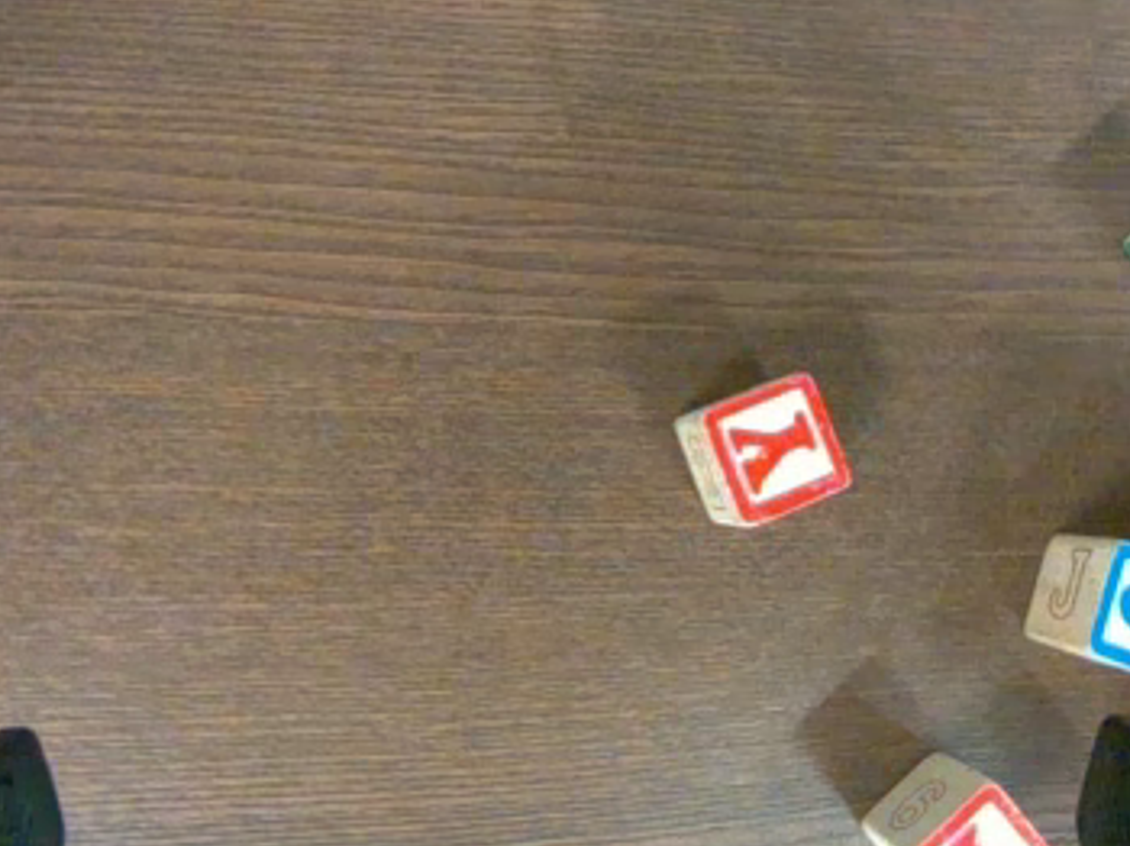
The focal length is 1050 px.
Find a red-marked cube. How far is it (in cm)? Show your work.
Position in the image: (757, 440)
Opposite edges: (742, 396), (787, 513)
Apparent size = sqrt((787 - 742)^2 + (513 - 396)^2) = 125 px
Physical size: about 3.0 cm
Depth = focal length * physical size / apparent size = 1050 * 3.0 / 125 = 25.2 cm
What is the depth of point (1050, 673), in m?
0.290
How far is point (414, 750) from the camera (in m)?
0.269
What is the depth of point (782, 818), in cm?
27.9
